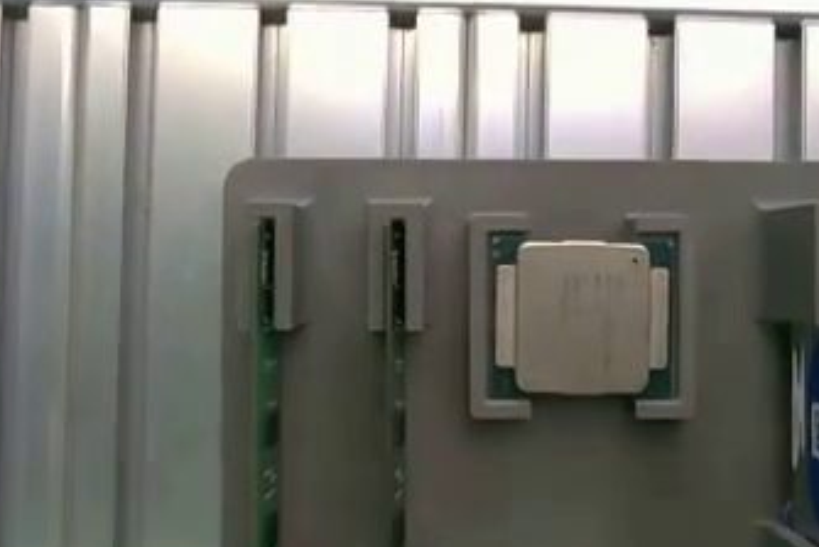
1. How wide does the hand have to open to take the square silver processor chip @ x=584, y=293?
Best guess: 3.8 cm.
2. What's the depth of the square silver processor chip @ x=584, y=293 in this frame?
Depth: 27.4 cm.
